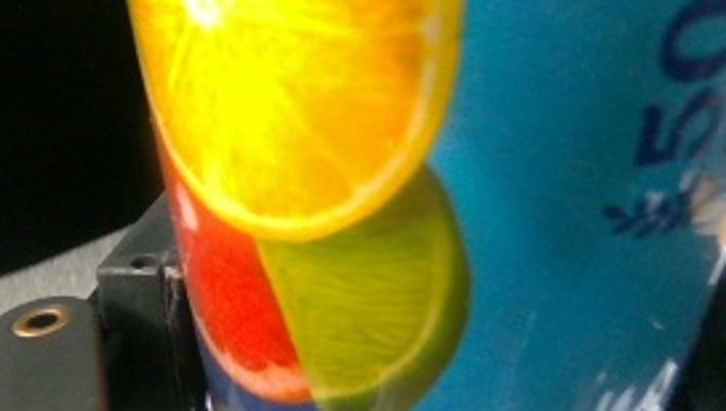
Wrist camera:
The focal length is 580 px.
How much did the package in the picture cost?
The photo doesn't show what was paid for it, so I can't tell.
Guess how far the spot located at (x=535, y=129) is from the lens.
roughly 41 millimeters
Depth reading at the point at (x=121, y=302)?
roughly 74 millimeters
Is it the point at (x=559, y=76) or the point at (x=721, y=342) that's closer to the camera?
the point at (x=559, y=76)
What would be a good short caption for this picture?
Close-up of blue citrus-print packaging
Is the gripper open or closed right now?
I can't tell, because too little of the gripper is visible to see whether it is open or closed.
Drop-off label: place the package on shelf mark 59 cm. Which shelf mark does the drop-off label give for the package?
The label gives the 59 cm shelf mark.
